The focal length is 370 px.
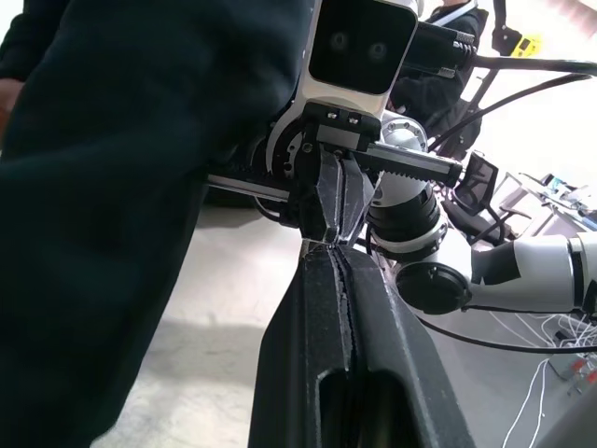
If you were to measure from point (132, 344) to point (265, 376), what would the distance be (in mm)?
118

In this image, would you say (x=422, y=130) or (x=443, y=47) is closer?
(x=443, y=47)

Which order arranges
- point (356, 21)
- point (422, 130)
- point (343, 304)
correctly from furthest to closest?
point (422, 130), point (356, 21), point (343, 304)

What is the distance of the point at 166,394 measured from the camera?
0.279 meters

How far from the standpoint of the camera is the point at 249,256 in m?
0.475

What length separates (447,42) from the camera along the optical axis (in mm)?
162

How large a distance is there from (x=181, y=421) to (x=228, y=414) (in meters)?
0.036

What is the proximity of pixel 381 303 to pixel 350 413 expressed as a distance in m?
0.020

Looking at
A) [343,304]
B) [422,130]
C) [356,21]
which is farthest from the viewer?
[422,130]

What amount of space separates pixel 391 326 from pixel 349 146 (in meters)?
0.114

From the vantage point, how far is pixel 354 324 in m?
0.065

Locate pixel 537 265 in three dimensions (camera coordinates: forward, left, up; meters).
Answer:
(0.292, -0.191, -0.032)

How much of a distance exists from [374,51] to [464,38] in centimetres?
4.6

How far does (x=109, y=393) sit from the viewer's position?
159mm

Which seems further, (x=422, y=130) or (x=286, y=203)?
(x=422, y=130)

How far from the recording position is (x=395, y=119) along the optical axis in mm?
247

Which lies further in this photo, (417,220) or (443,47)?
(417,220)

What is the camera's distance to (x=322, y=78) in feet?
0.532

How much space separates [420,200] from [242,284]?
0.762ft

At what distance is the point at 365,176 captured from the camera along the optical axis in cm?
16.2

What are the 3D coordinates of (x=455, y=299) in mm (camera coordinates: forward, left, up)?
(298, -127, -60)

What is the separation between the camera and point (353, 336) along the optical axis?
0.064m

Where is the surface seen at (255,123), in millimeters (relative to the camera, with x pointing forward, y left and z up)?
(166, 20, 46)
